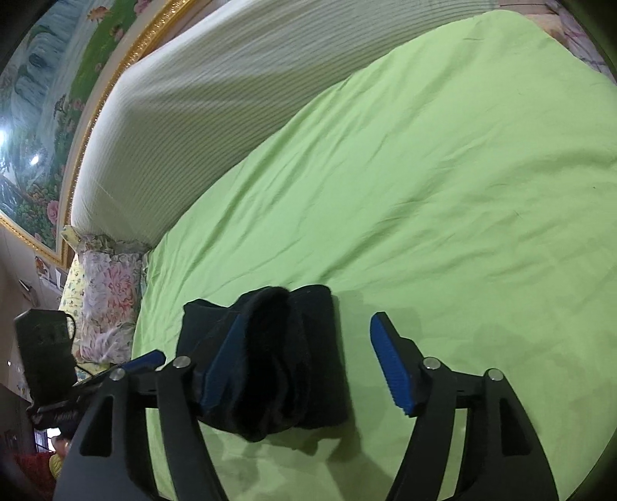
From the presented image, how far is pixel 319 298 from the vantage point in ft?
0.65

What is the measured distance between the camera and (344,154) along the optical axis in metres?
0.28

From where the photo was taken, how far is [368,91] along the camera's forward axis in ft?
0.95

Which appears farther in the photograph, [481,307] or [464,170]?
[464,170]

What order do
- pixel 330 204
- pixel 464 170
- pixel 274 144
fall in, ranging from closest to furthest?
1. pixel 464 170
2. pixel 330 204
3. pixel 274 144

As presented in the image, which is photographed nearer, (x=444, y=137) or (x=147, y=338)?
(x=444, y=137)

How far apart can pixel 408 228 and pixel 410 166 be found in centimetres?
7.5

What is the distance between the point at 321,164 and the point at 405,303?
214mm

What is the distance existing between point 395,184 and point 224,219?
0.29m

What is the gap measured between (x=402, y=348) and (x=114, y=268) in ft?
2.51

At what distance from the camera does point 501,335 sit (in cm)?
12.2

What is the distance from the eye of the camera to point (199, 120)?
1.159 feet

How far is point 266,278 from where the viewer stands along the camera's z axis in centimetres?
30.0

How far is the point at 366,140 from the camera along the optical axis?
269 mm

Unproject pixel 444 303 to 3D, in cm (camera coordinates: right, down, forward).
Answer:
(10.8, 3.7, 16.1)

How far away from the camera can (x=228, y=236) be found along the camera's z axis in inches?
15.20

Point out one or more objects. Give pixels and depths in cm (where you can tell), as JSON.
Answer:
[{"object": "striped white headboard cushion", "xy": [231, 96], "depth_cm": 33.1}, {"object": "pants", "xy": [278, 358]}]

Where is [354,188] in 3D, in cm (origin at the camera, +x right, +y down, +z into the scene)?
(5.5, -7.7, 25.9)
